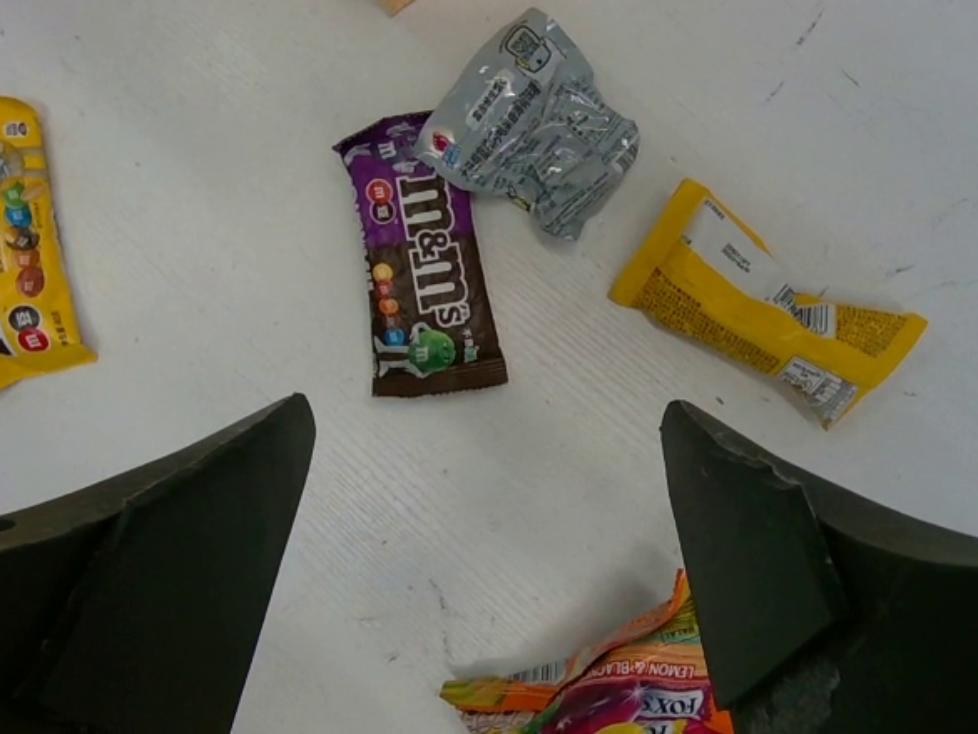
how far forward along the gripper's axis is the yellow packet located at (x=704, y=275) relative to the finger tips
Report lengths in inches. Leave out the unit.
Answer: 5.0
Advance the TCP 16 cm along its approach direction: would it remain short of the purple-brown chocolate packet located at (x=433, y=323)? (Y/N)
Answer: N.
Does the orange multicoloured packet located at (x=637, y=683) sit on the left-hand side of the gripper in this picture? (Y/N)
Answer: N.
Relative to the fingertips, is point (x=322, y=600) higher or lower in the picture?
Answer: Lower.
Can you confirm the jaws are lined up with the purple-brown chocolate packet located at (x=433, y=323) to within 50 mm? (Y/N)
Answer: N.
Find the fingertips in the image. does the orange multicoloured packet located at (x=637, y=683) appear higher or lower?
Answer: Lower.
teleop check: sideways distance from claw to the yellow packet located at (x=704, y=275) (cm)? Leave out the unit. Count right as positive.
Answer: 9.0
